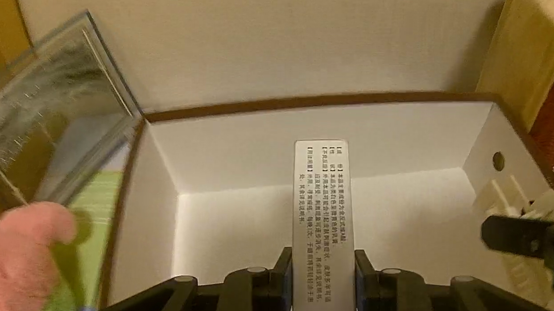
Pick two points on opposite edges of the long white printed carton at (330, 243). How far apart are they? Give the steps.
Actual size ≈ 2.5 cm
Edge pixels: (292, 243), (353, 243)
Size in pixels = 353 − 292 = 61 px
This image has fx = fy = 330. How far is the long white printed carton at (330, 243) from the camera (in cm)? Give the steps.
Distance from the camera = focal length × actual size ÷ size in pixels = 330 × 2.5 ÷ 61 = 13.5 cm
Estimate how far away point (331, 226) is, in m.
0.136
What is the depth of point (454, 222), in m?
0.338
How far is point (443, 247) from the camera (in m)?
0.319
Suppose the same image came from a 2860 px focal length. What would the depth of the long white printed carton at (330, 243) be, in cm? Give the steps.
Distance from the camera = focal length × actual size ÷ size in pixels = 2860 × 2.5 ÷ 61 = 117.2 cm
